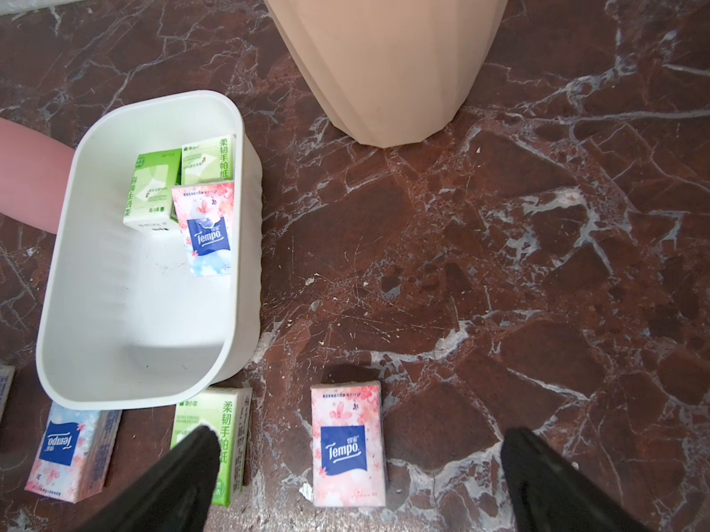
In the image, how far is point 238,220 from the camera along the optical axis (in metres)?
0.230

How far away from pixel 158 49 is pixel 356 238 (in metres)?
0.364

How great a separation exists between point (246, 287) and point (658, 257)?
0.331 m

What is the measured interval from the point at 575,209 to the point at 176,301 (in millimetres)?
374

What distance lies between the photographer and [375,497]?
0.668 ft

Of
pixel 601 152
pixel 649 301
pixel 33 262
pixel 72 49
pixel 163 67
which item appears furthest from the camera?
pixel 72 49

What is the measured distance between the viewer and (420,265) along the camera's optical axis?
0.266 meters

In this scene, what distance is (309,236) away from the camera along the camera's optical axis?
291 mm

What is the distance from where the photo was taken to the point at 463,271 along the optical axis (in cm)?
25.9

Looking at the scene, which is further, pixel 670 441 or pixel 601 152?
pixel 601 152

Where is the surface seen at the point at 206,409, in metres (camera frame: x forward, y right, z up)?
(0.236, -0.117, -0.105)

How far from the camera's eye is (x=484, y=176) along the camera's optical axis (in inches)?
10.89

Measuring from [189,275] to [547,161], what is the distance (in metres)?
0.354

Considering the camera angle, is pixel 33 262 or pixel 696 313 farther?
pixel 33 262

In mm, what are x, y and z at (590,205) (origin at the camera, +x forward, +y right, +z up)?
(255, 204, 49)

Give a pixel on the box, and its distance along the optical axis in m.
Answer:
[128, 299], 0.299 m

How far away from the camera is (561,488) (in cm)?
6.9

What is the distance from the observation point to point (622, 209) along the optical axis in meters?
0.249
